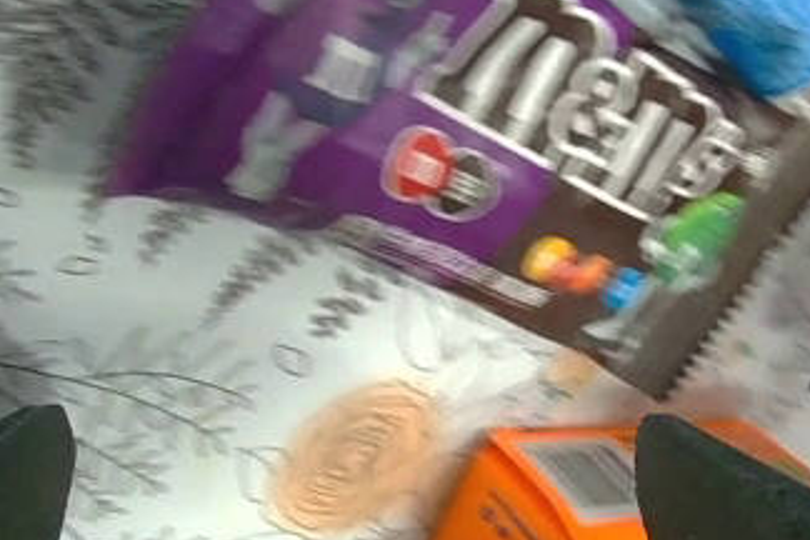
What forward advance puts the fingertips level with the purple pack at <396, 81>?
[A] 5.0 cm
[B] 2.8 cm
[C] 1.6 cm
B
